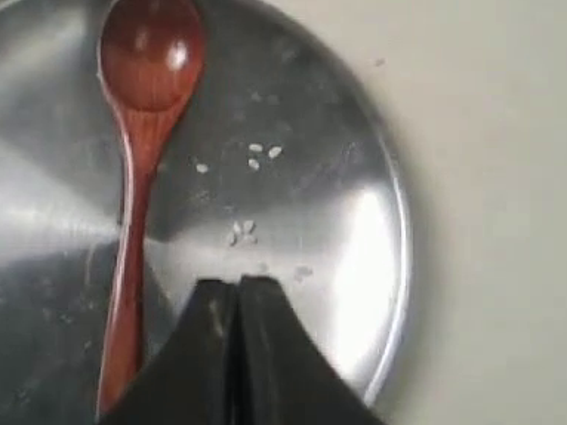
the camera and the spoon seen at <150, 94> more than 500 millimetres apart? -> No.
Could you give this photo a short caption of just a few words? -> Wooden spoon on a metal plate
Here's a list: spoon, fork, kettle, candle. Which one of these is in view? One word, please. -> Spoon
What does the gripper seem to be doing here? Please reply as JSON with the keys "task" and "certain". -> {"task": "reaching toward small white grains on a round metal surface", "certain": false}
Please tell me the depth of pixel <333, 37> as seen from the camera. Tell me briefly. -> Its depth is about 302 millimetres.
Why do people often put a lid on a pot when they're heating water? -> A lid traps heat and steam, so the water boils sooner and less energy is wasted.
